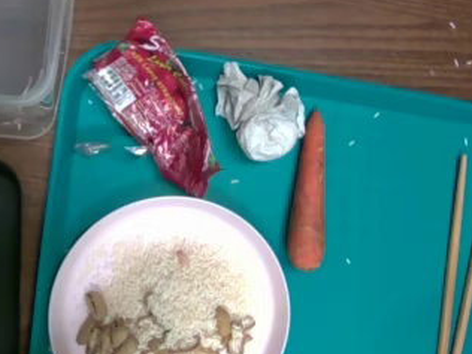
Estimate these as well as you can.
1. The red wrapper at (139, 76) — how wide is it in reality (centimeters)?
5.7 centimeters
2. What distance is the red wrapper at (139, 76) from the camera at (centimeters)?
36.7 centimeters
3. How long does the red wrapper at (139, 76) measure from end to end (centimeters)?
12.0 centimeters
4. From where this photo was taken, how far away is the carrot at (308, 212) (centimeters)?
38.3 centimeters
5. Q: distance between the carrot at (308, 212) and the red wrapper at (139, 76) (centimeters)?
16.7 centimeters
